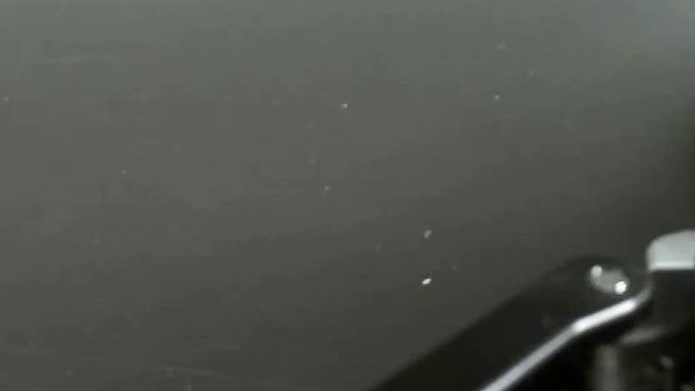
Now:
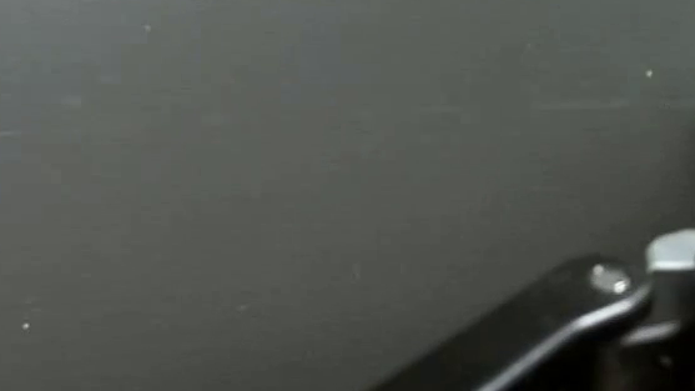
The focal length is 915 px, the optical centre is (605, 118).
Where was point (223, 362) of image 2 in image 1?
out of view
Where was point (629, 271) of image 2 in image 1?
on the gripper
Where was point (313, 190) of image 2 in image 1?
out of view
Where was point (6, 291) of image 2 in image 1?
out of view
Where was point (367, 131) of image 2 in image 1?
out of view
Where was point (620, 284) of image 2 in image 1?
on the gripper
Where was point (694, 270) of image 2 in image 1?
on the gripper
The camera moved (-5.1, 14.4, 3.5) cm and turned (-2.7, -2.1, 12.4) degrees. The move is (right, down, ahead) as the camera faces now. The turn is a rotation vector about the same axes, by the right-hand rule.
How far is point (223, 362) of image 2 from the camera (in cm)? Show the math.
Match in image 1: out of view, so can't triangulate
Estimated depth ≈ 25.0 cm
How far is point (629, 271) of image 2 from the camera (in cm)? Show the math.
Match in image 1: it moves with the camera, so can't triangulate
Estimated depth ≈ 12.2 cm
